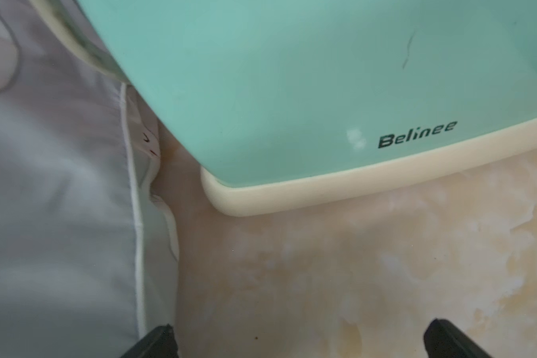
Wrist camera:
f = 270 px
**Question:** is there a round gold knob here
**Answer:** no

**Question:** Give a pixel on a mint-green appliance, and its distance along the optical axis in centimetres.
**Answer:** (342,61), 10 centimeters

